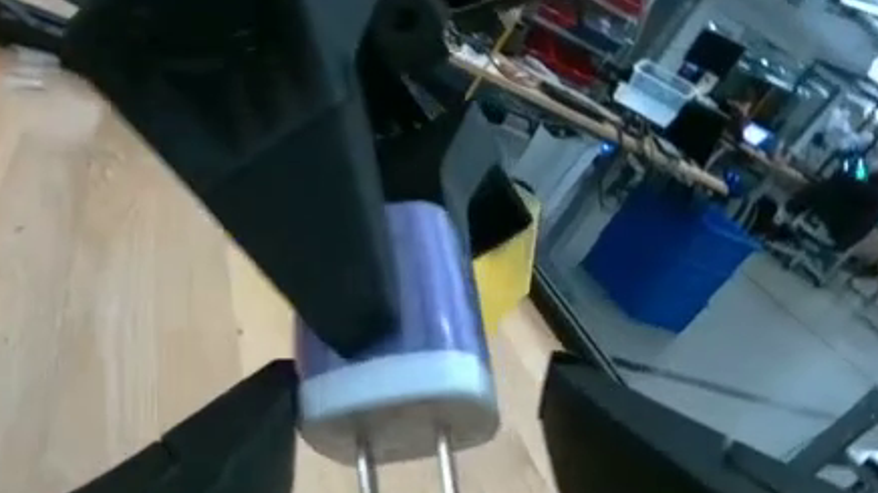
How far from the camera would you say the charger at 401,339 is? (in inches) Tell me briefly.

Somewhere near 3.7 inches.

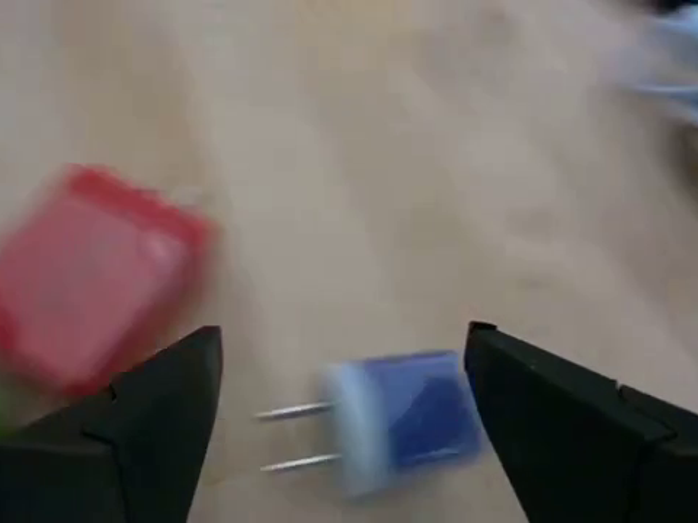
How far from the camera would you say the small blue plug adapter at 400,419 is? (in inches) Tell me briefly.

Somewhere near 4.3 inches.

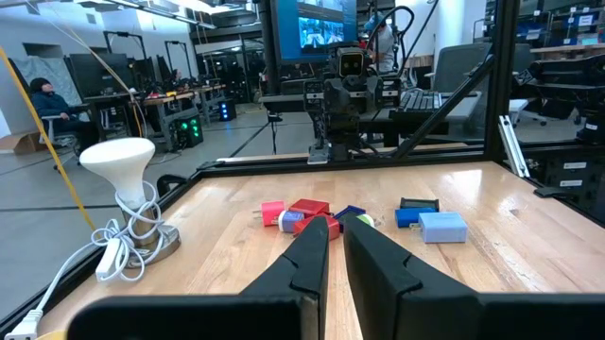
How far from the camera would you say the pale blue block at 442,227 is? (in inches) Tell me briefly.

Somewhere near 16.4 inches.

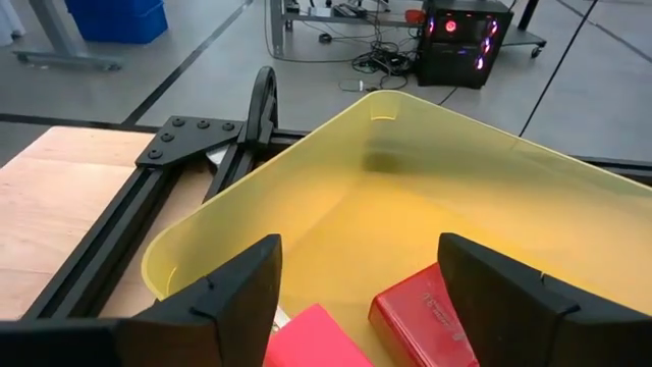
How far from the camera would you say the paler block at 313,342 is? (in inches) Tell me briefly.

Somewhere near 5.7 inches.

